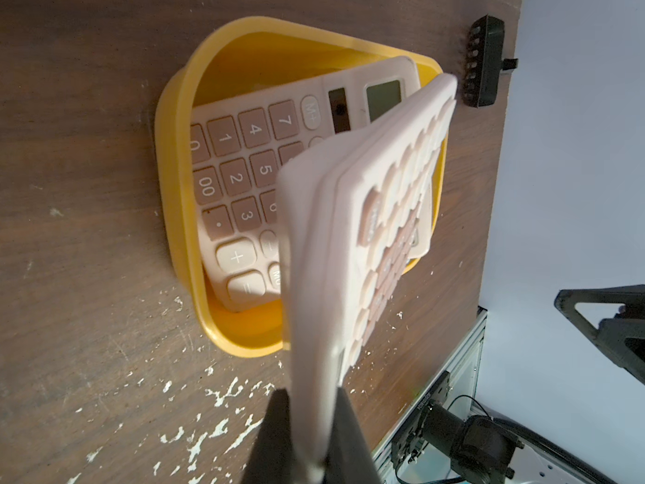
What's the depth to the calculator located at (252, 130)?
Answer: 167 mm
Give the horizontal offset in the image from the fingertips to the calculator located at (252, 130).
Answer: left by 25 mm
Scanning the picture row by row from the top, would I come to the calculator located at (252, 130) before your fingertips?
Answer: yes
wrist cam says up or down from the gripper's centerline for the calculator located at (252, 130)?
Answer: up
